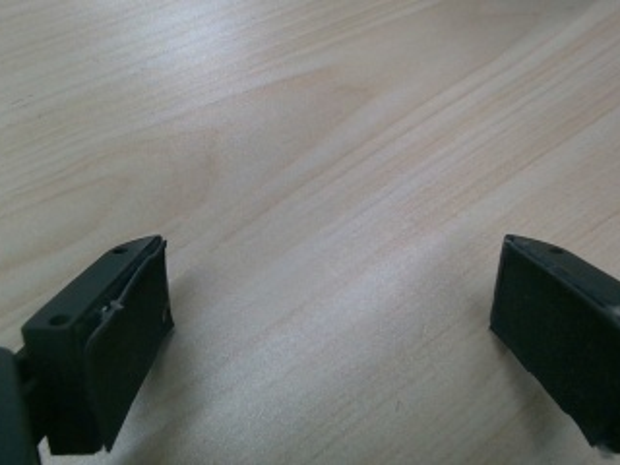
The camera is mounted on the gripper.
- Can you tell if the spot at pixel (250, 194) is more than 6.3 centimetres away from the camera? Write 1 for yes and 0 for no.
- 1
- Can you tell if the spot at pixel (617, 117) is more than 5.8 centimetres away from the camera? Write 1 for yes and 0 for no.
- 1
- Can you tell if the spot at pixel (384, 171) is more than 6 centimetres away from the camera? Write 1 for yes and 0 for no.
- 1
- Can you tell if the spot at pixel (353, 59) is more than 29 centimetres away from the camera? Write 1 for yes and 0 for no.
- 0
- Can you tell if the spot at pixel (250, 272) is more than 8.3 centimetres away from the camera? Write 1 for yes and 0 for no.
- 1
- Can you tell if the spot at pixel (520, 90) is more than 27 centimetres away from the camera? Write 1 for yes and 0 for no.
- 0
